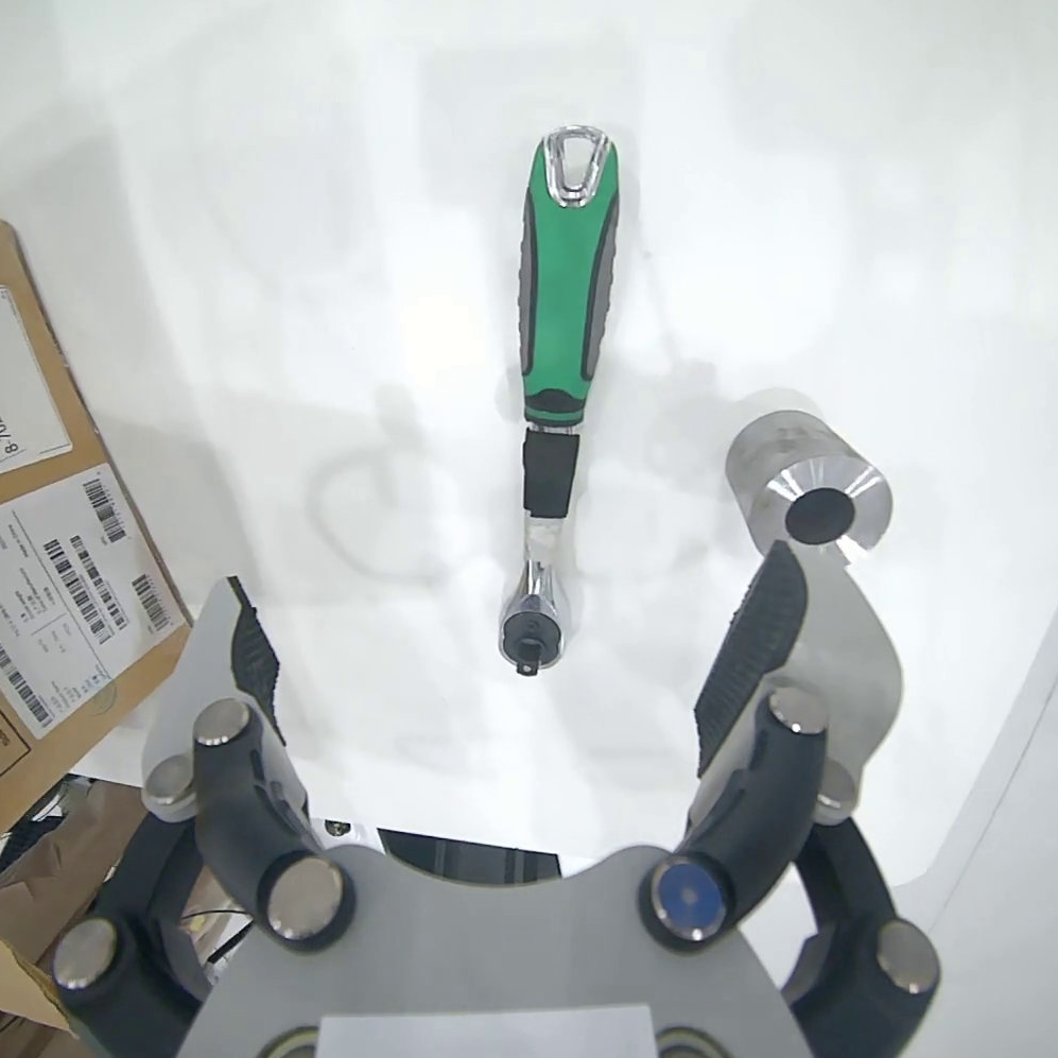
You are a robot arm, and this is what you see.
**Question:** Can you tell me which is farther away, the cardboard box near (19, 613) or the short metal cylinder near (802, 485)?
**Answer:** cardboard box

**Question:** Is the width of the green handle above 1.6 in? True or false?
**Answer:** False.

**Question:** The green handle — how long is it? Give it in inches. Digits only.
**Answer:** 3.6

